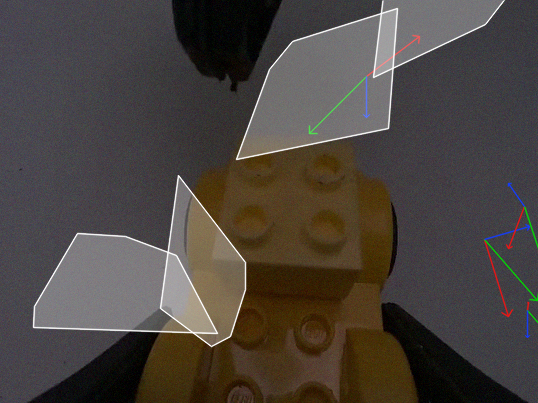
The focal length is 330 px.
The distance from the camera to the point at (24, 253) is 113 mm.
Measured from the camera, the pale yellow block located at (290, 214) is 76 mm away.
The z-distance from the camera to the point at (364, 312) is 83 mm.
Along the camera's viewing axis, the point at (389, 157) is 143 mm out.
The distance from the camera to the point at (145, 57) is 177 mm.
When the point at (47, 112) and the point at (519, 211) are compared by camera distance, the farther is the point at (47, 112).
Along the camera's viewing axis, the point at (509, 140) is 152 mm out.
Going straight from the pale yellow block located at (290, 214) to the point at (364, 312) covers 32 mm.
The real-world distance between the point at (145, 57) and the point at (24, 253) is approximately 117 mm.
